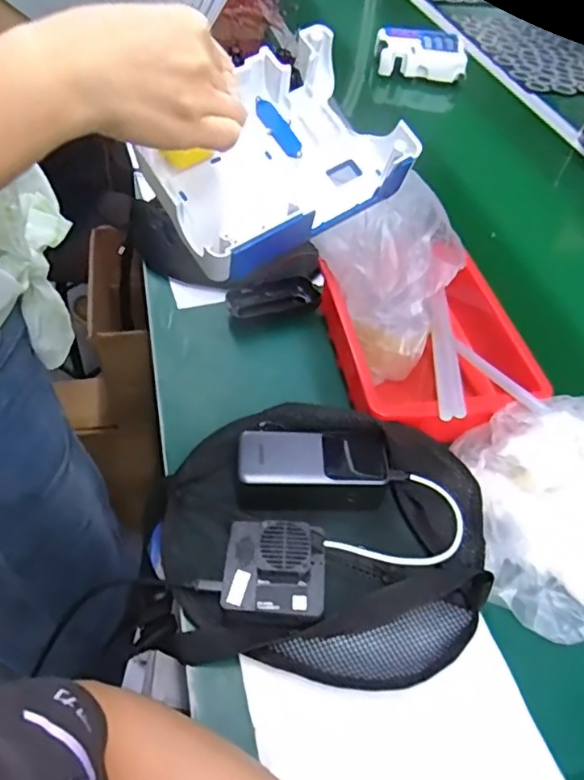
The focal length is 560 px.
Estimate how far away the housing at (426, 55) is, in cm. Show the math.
Edges: (374, 49), (467, 60)
Real size: about 19.6 cm
Size in pixels = sqrt((467 - 374)^2 + (60 - 49)^2) = 94 px
Distance = focal length * real size / size in pixels = 560 * 19.6 / 94 = 116.8 cm
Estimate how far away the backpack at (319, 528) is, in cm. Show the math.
Edges: (147, 546), (485, 546)
Real size: about 28.2 cm
Size in pixels = 485 - 147 = 338 px
Distance = focal length * real size / size in pixels = 560 * 28.2 / 338 = 46.7 cm
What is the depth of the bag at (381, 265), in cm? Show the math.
Edges: (338, 224), (406, 378)
Real size: about 16.6 cm
Size in pixels = sqrt((406 - 338)^2 + (378 - 224)^2) = 168 px
Distance = focal length * real size / size in pixels = 560 * 16.6 / 168 = 55.3 cm
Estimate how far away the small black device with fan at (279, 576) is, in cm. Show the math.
Edges: (223, 570), (325, 570)
Real size: about 8.0 cm
Size in pixels = 325 - 223 = 102 px
Distance = focal length * real size / size in pixels = 560 * 8.0 / 102 = 43.9 cm
